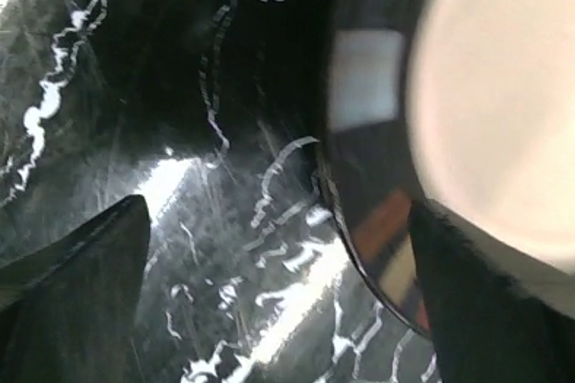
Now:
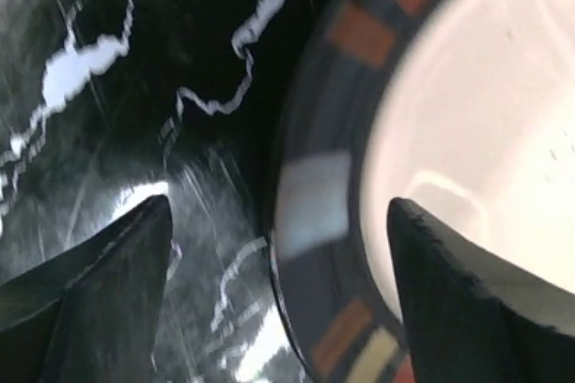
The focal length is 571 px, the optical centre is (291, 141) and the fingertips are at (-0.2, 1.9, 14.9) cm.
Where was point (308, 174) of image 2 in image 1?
[360, 48]
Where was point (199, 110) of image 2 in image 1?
out of view
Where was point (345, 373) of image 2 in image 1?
[382, 260]
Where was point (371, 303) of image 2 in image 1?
[412, 196]
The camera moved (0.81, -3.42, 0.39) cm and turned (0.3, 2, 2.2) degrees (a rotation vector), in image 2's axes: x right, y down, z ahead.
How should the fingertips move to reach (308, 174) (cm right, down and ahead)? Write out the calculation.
Match in image 1: (360, 48)
Lens distortion: small
Without the rotation = (360, 48) rotated by (-0.3, -2, -2.2) degrees = (336, 49)
Parallax in y = 49 - 174 = -125 px
Pixels from centre = 49 - 141 = -92 px
Depth = (focal length * move down - pixels from centre * move ahead) / parallax = (571 * (-3.42) - (-92) * 0.39) / (-125) = (-1952.82 - (-35.88)) / (-125) = -1916.94 / (-125) = 15.3 cm
Right of the camera = (x - centre x) * depth / focal length = (308 - 291) * 15.3 / 571 = 0.5 cm
Down from the camera = (y - centre y) * depth / focal length = (174 - 141) * 15.3 / 571 = 0.9 cm
From the fingertips = (right, down, depth) - fingertips = (0.5, 0.9, 15.3) - (-0.2, 1.9, 14.9) = (0.7, -1.0, 0.4) cm
Would closing now pinch that exact spot? maybe
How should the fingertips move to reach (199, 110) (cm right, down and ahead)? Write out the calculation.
Match in image 1: out of view, so can't triangulate
Depth ≈ 17.5 cm
Right of the camera = (x - centre x) * depth / focal length = (199 - 291) * 17.5 / 571 = -2.8 cm
Down from the camera = (y - centre y) * depth / focal length = (110 - 141) * 17.5 / 571 = -1.0 cm
From the fingertips = (right, down, depth) - fingertips = (-2.8, -1.0, 17.5) - (-0.2, 1.9, 14.9) = (-2.6, -2.9, 2.6) cm
Would closing now pinch that exact spot? no
